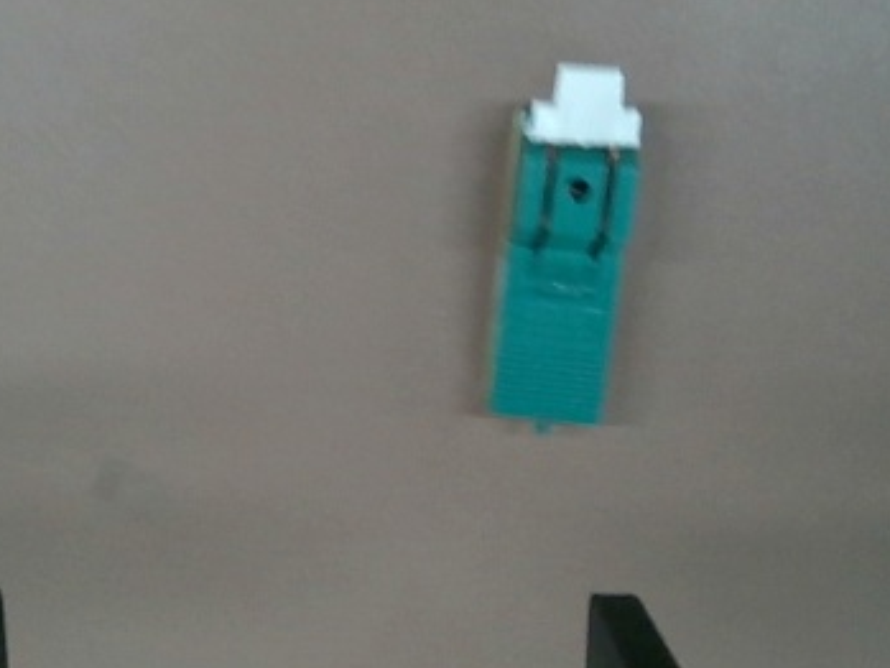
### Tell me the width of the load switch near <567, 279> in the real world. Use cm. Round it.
4 centimetres or so.

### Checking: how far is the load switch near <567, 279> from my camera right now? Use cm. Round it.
Roughly 38 centimetres from the viewpoint.

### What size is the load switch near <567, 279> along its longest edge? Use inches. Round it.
That's around 5 inches.

